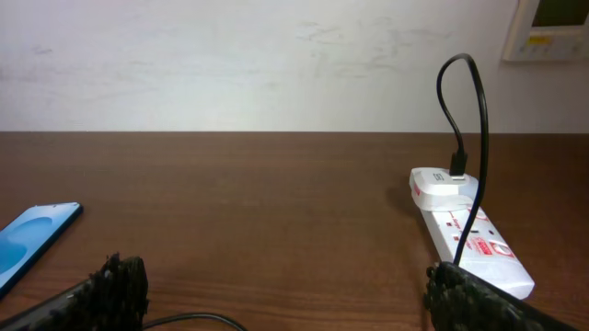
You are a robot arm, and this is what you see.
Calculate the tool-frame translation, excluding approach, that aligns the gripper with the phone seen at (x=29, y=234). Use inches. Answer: Left by 12.5 in, down by 6.1 in.
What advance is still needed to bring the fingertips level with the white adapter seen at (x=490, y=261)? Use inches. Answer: About 5.8 in.
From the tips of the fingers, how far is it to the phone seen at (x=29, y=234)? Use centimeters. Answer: About 41.4 cm.
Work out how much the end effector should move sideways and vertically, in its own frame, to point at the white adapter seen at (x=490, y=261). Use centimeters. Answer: Right by 18.7 cm, down by 12.9 cm.
